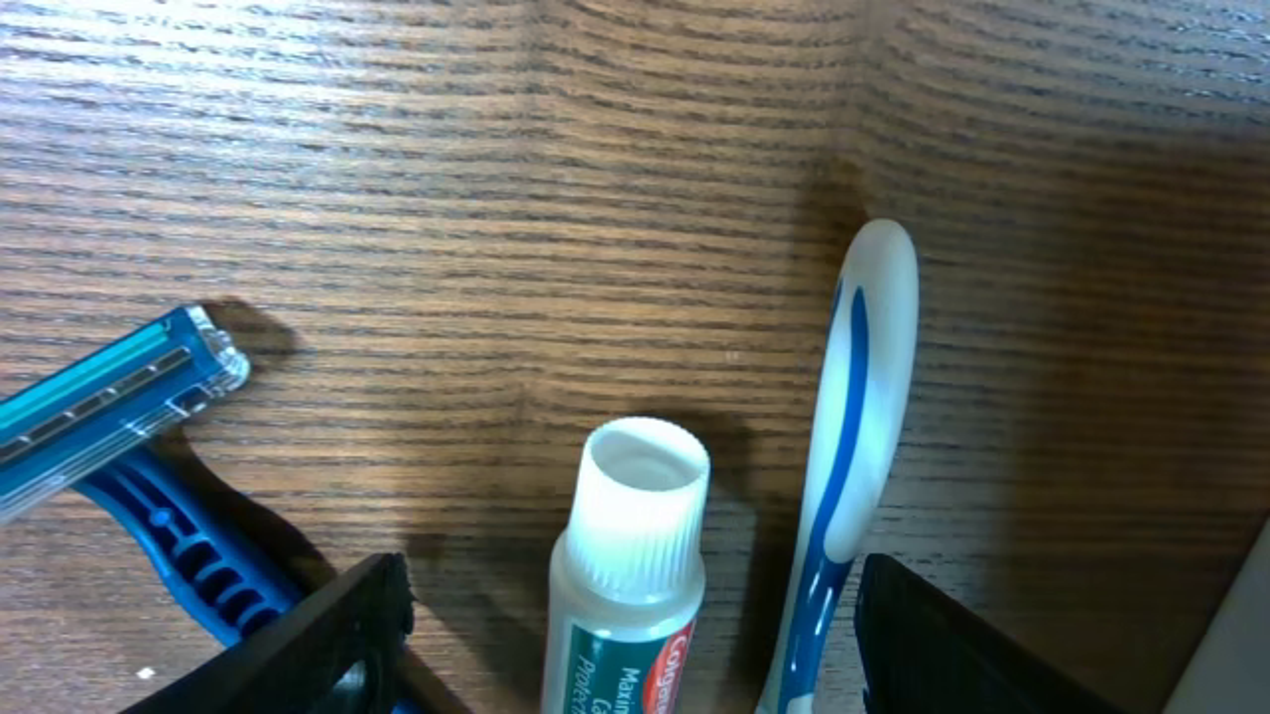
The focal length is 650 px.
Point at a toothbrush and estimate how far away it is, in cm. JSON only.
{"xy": [866, 373], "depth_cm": 8.0}
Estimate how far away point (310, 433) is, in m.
0.090
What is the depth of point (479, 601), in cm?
10.8
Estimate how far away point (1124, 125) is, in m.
0.081
